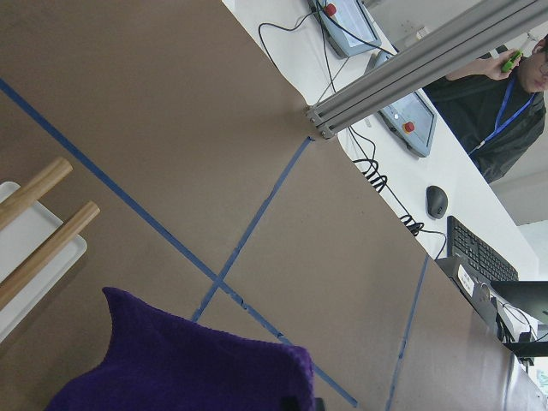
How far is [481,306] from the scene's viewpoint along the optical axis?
1.091 m

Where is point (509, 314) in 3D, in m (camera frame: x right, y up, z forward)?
(0.756, -0.344, 1.279)

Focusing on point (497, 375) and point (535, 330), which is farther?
point (535, 330)

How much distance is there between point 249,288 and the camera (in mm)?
580

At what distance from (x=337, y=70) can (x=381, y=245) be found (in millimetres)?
519

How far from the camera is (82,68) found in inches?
19.94

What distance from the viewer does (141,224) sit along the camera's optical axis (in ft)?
1.645

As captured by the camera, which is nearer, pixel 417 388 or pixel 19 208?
pixel 19 208

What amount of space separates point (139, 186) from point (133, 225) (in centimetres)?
5.4

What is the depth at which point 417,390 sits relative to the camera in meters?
0.763

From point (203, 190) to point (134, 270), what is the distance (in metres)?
0.152

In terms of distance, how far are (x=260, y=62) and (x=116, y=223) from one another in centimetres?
40.9

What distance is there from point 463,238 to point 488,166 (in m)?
0.566

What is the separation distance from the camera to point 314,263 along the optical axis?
67.7 cm

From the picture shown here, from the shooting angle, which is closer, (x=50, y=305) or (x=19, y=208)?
(x=19, y=208)

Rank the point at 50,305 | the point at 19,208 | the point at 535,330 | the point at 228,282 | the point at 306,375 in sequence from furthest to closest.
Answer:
the point at 535,330 > the point at 228,282 > the point at 50,305 > the point at 19,208 > the point at 306,375

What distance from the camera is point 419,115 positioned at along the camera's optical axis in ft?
4.089

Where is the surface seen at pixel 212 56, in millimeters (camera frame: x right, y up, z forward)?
(-101, 248, 654)

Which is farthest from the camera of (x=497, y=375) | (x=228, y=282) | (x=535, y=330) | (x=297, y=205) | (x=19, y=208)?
(x=535, y=330)

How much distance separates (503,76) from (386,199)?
85.2 centimetres

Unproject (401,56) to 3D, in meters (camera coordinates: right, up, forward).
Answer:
(0.194, 0.232, 0.608)

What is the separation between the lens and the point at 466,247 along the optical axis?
1.242 meters

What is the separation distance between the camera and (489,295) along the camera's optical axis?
3.763 feet
